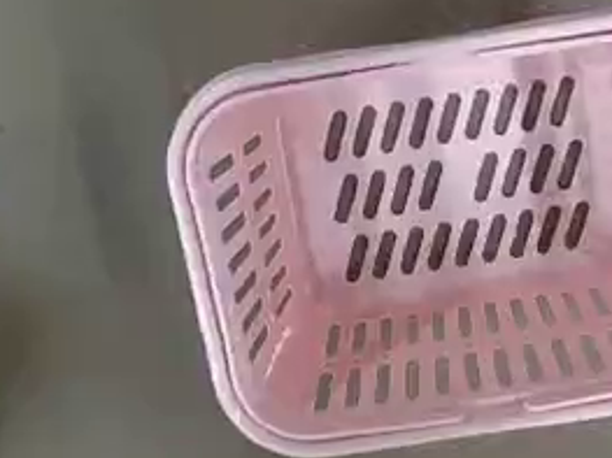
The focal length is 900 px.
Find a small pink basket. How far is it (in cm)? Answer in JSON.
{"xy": [485, 231], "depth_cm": 59.2}
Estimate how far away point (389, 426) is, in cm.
45.9
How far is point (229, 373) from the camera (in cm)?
45.3
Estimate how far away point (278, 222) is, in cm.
56.9
